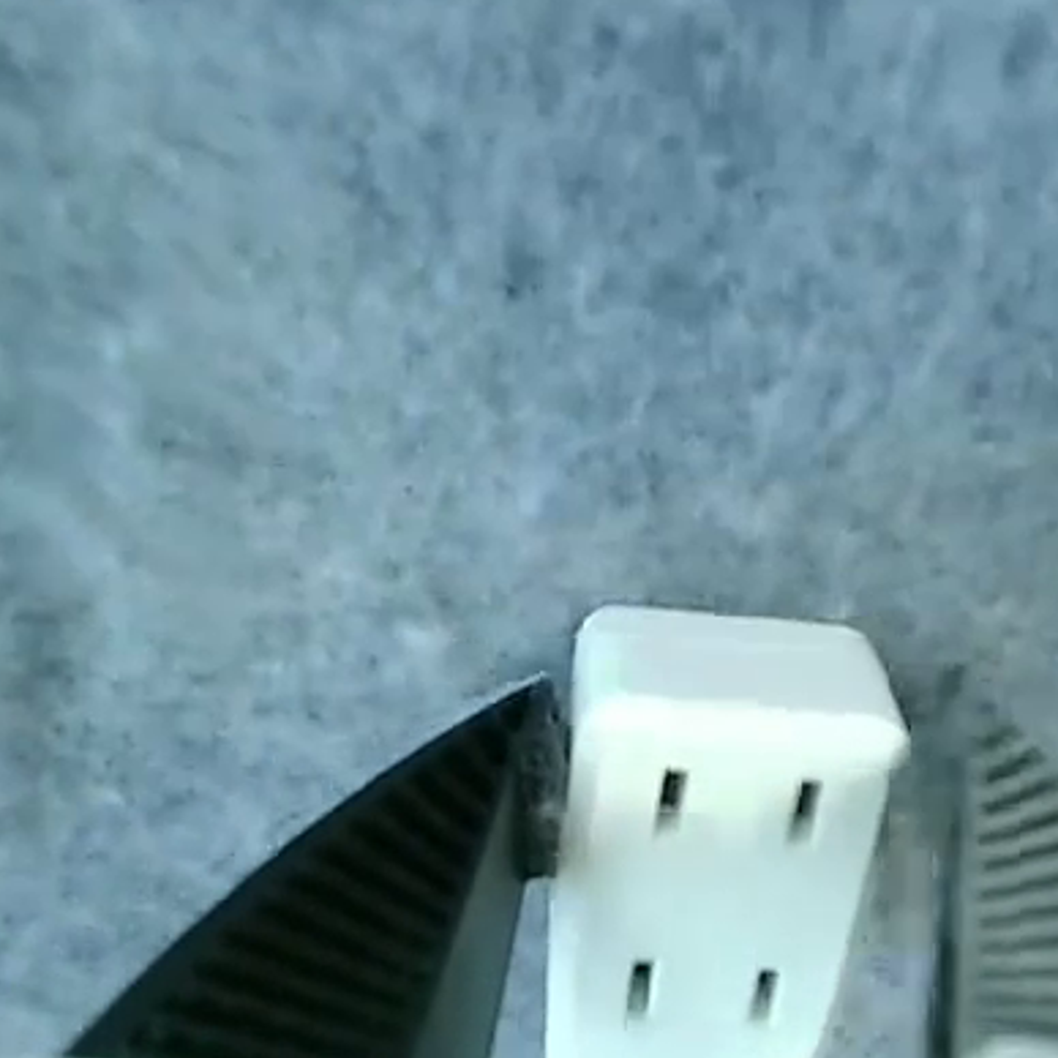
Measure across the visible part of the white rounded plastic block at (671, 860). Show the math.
True size ≈ 2.8 cm
Endpoints: (561, 849), (865, 880)
Size in pixels = √((865 - 561)² + (880 - 849)²) = 306 px
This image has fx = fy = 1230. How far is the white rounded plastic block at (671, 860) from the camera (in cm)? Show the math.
Depth = focal length × true size / size in pixels = 1230 × 2.8 / 306 = 11.3 cm
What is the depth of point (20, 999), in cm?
14.1
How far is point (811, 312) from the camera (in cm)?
10.4
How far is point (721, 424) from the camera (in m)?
0.108
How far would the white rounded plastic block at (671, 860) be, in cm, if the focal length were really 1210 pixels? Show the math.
Depth = focal length × true size / size in pixels = 1210 × 2.8 / 306 = 11.1 cm
